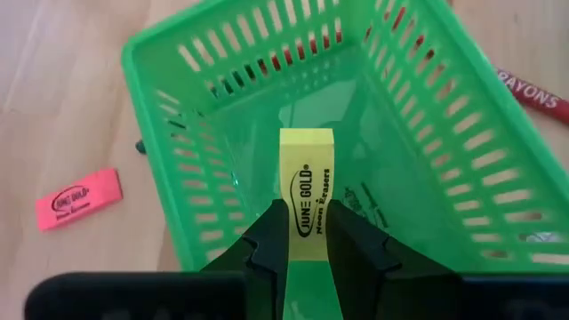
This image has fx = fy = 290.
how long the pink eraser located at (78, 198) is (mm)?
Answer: about 53 mm
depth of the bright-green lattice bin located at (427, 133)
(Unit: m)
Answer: about 0.123 m
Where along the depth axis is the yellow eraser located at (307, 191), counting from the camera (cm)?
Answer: about 10.1 cm
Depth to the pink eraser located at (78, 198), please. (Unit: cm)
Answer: about 16.2 cm
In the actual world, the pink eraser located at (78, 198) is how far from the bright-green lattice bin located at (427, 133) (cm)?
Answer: about 18.4 cm
